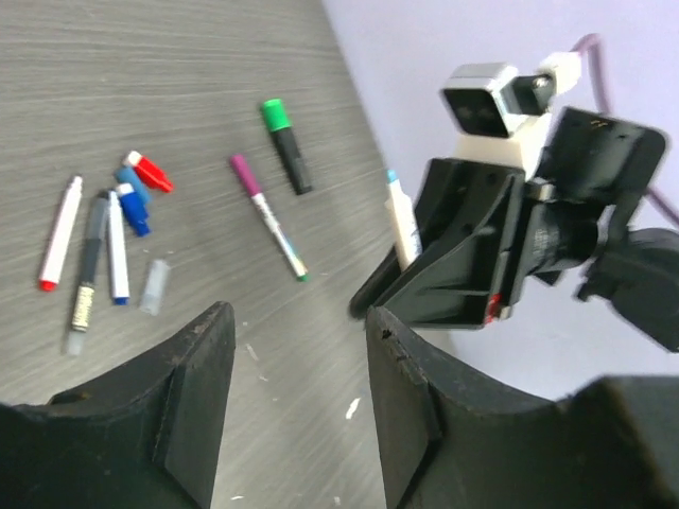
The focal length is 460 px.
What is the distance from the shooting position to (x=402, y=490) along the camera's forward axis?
92 mm

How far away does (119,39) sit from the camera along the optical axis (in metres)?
0.36

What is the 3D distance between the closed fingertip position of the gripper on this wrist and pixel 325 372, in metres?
0.33

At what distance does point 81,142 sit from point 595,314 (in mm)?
657

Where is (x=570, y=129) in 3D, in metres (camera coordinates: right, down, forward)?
(0.155, -0.084, 0.319)

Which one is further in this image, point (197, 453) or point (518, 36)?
point (518, 36)

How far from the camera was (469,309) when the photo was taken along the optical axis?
296mm

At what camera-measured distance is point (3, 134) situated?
27.5 cm

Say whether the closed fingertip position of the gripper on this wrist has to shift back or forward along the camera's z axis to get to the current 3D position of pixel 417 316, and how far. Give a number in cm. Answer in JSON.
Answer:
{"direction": "forward", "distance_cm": 13.1}

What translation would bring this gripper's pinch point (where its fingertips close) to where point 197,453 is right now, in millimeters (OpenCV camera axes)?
(-17, 24, -54)

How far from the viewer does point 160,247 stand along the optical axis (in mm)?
349

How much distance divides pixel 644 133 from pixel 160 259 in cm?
34.5

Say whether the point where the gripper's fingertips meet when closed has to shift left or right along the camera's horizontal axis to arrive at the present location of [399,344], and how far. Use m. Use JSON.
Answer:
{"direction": "right", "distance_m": 0.027}

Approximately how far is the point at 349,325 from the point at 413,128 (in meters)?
0.33

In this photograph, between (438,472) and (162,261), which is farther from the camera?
(162,261)

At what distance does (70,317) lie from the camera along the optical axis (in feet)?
0.92

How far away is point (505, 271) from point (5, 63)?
35.2cm

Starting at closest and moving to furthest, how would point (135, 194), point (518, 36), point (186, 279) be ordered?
point (135, 194), point (186, 279), point (518, 36)

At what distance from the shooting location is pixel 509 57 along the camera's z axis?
1.982 ft

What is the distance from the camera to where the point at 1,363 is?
245mm

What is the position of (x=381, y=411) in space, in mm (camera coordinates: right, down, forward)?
(10, 39, 114)

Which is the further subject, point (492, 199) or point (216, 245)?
point (216, 245)

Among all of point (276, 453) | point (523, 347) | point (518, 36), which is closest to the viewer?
point (276, 453)

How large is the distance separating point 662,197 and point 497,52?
0.27 m

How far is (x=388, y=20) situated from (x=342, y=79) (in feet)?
0.35

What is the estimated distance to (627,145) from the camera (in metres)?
0.31

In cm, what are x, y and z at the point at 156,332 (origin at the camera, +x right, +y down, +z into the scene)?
(-13.5, 5.7, 32.8)
